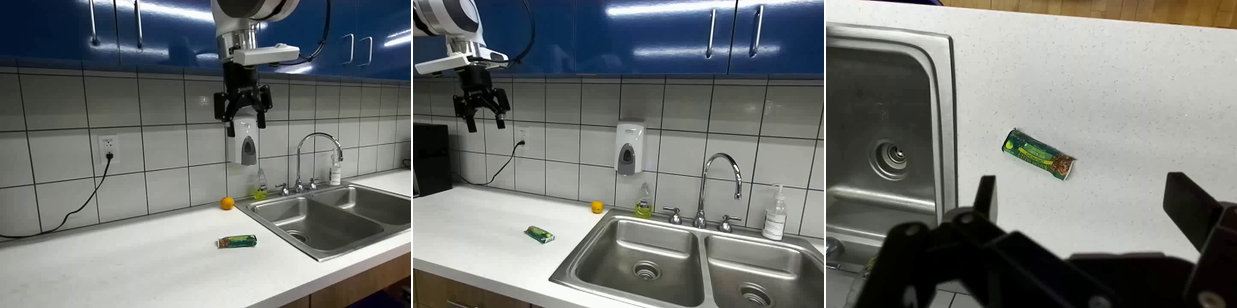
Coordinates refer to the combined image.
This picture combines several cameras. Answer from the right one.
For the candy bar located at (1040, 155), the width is 4 cm.
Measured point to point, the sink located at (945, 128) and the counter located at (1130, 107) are 33 cm apart.
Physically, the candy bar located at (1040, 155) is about 13 cm in length.
